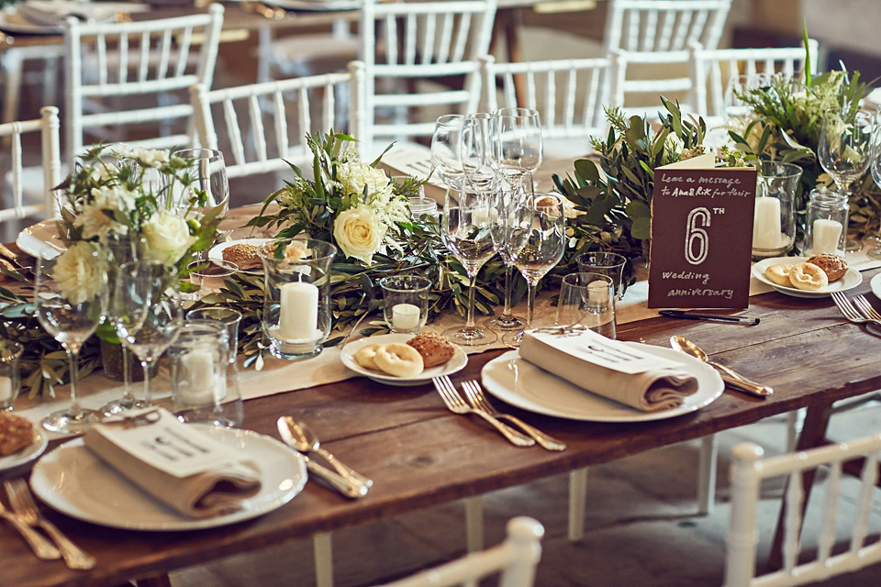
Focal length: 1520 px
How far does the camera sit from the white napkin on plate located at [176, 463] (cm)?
152.0 centimetres

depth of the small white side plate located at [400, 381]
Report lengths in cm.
177.4 centimetres

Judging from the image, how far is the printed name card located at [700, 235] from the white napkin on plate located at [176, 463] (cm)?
83.3 centimetres

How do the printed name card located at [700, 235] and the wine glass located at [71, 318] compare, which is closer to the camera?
the wine glass

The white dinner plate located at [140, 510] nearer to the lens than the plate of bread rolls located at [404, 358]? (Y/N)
Y

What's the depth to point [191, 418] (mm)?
1645 millimetres

